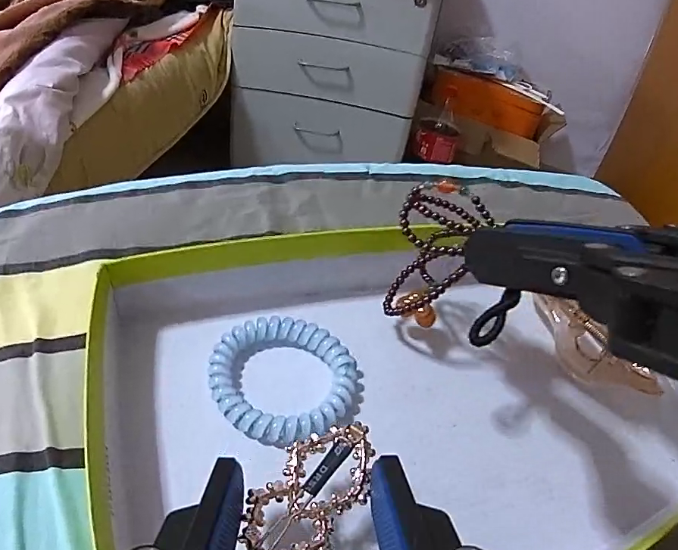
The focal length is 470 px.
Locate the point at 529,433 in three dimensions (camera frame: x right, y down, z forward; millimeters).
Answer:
(78, 61, 168)

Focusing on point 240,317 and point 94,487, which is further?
point 240,317

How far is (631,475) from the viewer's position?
0.530 ft

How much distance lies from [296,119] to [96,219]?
783 millimetres

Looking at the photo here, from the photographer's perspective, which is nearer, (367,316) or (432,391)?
(432,391)

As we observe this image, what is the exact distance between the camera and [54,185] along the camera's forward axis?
0.497m

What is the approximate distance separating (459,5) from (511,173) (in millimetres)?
1023

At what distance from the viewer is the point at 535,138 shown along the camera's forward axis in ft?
3.614

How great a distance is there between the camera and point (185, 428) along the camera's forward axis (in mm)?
147

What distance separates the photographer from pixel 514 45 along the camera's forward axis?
1.125 metres

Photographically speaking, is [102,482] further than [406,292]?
No

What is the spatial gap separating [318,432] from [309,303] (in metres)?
0.062

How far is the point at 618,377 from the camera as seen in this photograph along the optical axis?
0.183 metres

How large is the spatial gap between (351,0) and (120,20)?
408 mm

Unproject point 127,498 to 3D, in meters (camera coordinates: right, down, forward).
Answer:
(-0.066, 0.068, 0.121)

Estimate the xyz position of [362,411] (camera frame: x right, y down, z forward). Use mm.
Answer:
(9, 49, 163)

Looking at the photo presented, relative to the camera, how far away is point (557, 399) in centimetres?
18.3

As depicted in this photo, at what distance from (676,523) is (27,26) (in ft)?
2.826

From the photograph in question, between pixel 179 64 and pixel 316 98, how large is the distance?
28.2 centimetres

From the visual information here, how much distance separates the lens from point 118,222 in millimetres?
219

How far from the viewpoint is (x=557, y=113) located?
40.55 inches

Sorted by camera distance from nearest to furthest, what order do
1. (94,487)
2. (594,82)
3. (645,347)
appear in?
(645,347)
(94,487)
(594,82)

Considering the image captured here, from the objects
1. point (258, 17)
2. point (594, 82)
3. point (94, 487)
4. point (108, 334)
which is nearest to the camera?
point (94, 487)
